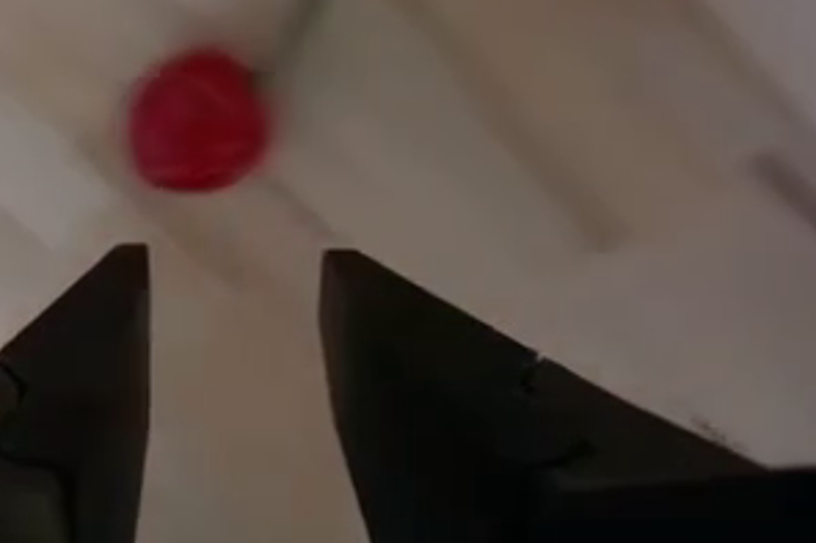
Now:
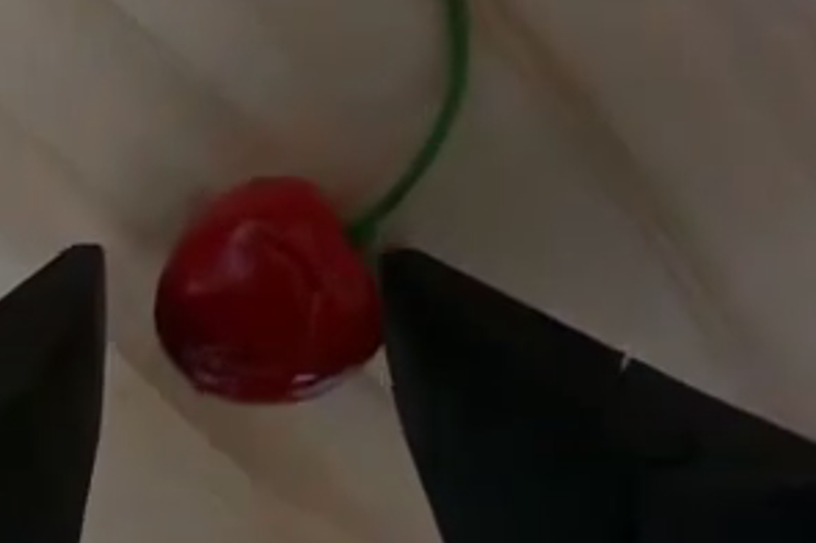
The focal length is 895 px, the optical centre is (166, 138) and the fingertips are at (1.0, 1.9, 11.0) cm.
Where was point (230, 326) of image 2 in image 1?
[174, 148]
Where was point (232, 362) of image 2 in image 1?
[177, 169]
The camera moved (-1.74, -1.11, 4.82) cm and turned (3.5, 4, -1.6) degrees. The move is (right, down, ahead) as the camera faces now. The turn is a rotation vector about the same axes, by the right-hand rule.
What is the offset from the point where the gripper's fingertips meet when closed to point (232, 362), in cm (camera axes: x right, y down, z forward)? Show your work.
Same point in image 1: (177, 169)
Lens distortion: small
Without the rotation = (177, 169) rotated by (-3.5, -4, 1.6) degrees = (113, 223)
Shift in y = 223 - 362 = -139 px
Pixels from centre = 223 - 138 = 85 px
Depth = (focal length * move down - pixels from centre * move ahead) / shift = (895 * (-1.11) - 85 * 4.82) / (-139) = (-993.45 - 409.7) / (-139) = -1403.15 / (-139) = 10.1 cm
Right of the camera = (x - centre x) * depth / focal length = (232 - 166) * 10.1 / 895 = 0.7 cm
Down from the camera = (y - centre y) * depth / focal length = (362 - 138) * 10.1 / 895 = 2.5 cm
Offset = (right, down, depth) - fingertips = (0.7, 2.5, 10.1) - (1.0, 1.9, 11.0) = (-0.3, 0.6, -0.9) cm
Is that point where the fingertips would close? yes
